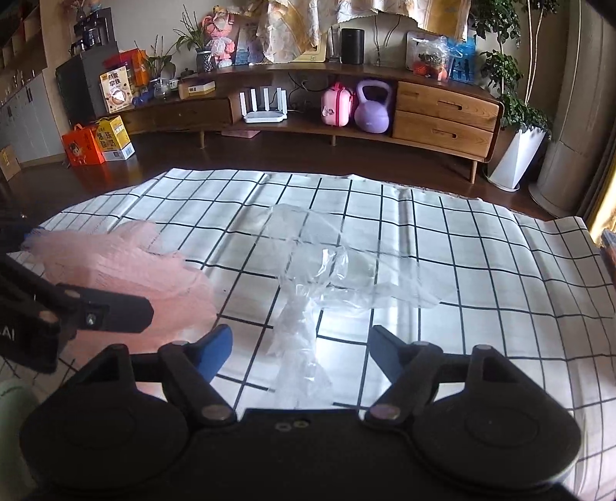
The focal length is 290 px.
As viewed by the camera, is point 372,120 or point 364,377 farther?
point 372,120

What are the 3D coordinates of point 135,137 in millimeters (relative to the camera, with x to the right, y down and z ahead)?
(-1191, -885, 1643)

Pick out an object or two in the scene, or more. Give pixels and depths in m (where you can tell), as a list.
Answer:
- white planter (516,158): 1.040 m
- clear plastic bag (308,305)
- white router (266,114): 1.392 m
- wooden sideboard (443,112): 1.035 m
- purple kettlebell (372,110): 1.152 m
- pink case (337,106): 1.189 m

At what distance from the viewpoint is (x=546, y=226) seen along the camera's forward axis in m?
0.274

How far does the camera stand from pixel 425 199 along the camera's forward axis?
1.013ft

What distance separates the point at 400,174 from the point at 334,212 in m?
1.104

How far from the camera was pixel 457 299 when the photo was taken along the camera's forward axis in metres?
0.209

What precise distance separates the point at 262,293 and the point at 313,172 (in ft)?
3.719

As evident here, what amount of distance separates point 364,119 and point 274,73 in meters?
0.549

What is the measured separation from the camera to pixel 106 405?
0.052 meters

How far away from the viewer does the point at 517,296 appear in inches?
8.05

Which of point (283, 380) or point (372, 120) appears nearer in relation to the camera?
point (283, 380)

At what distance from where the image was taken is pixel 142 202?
325mm

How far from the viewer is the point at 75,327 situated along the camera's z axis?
82mm

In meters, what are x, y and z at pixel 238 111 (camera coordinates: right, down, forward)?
(-0.348, -0.809, 1.368)

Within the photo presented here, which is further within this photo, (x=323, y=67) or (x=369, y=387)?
(x=323, y=67)

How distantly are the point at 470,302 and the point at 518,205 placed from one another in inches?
52.72

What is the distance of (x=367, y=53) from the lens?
47.42 inches
